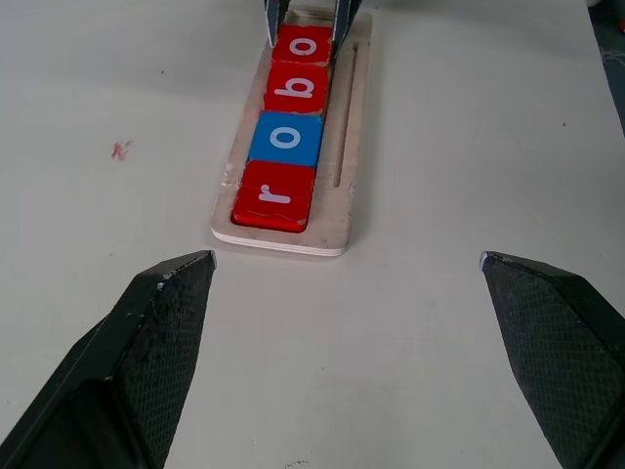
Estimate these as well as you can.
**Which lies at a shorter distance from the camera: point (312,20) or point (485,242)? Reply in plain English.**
Point (485,242).

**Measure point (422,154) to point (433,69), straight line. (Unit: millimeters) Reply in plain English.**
Straight line: 65 mm.

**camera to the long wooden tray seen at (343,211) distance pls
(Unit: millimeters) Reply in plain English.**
Around 167 mm.

